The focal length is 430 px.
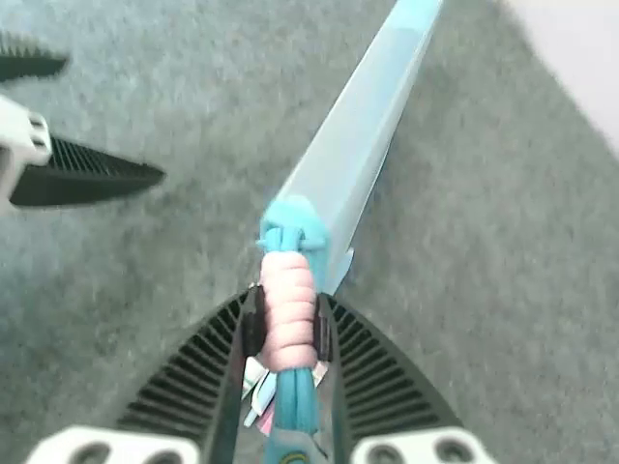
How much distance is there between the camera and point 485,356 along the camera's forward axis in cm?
34.9

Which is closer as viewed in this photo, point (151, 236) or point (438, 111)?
point (151, 236)

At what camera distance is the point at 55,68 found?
0.219 m

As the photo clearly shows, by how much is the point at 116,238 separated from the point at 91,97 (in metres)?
0.105

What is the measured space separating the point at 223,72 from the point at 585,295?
1.175 ft

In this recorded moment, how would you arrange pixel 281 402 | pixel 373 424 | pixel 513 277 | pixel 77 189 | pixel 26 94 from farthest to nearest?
pixel 513 277
pixel 26 94
pixel 77 189
pixel 281 402
pixel 373 424

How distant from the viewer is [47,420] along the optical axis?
274 millimetres

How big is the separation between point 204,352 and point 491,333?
308 millimetres

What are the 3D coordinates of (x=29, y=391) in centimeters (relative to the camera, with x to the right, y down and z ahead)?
(-18.3, 10.0, 27.5)

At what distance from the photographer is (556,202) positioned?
394 millimetres

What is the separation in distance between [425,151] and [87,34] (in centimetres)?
27.7

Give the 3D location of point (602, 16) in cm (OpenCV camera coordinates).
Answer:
(23.6, -18.0, 36.2)

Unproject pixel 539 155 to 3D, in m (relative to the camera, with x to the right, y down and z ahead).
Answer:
(0.200, -0.070, 0.399)

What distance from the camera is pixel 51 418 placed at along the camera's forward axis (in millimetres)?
275

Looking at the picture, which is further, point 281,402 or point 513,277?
point 513,277

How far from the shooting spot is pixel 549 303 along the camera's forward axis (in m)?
0.373

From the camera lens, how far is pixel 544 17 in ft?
1.301

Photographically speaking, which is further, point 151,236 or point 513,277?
point 513,277

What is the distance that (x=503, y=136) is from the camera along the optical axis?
1.291 feet

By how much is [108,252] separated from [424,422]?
0.273 metres

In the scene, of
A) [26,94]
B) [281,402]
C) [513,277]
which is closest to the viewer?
[281,402]

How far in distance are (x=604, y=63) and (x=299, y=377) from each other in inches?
16.27

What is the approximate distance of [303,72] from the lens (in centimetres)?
35.9
